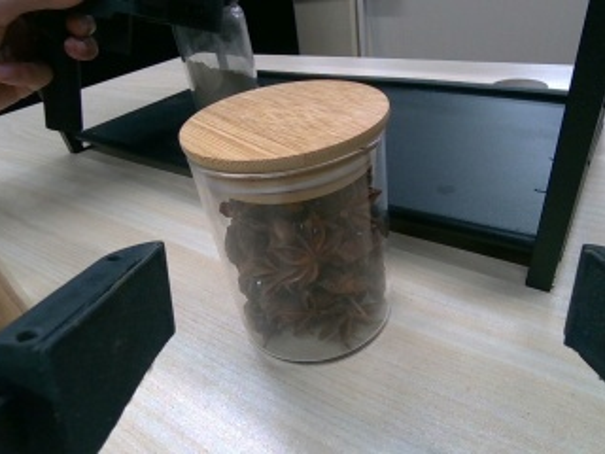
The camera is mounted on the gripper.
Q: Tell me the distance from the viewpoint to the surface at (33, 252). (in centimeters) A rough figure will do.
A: The surface at (33, 252) sits about 25 centimeters away.
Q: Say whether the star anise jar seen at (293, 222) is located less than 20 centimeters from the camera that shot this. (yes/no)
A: yes
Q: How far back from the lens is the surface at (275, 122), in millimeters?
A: The depth is 131 millimeters.
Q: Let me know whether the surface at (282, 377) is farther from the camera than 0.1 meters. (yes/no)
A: yes
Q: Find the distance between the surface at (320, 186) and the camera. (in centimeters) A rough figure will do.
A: Approximately 12 centimeters.
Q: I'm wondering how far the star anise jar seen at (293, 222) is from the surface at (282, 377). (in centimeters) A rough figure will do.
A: Roughly 7 centimeters.
